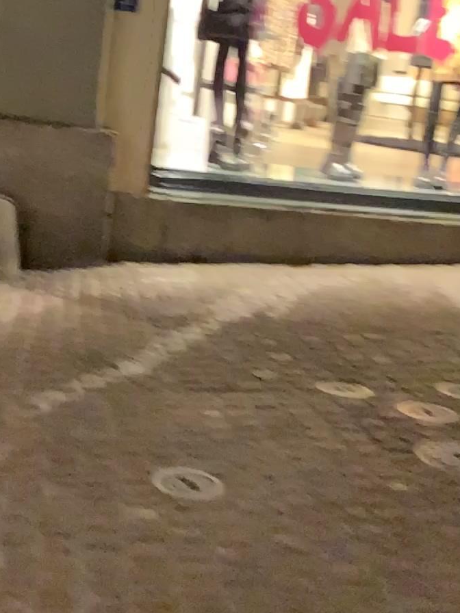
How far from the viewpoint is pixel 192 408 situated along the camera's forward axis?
3719 millimetres

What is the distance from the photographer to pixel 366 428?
3654 mm

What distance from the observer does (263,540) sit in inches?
107

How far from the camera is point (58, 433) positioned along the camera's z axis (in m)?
3.37

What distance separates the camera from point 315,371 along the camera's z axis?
425 centimetres

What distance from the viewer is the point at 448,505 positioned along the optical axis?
307cm

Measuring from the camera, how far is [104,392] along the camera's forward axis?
12.5 ft
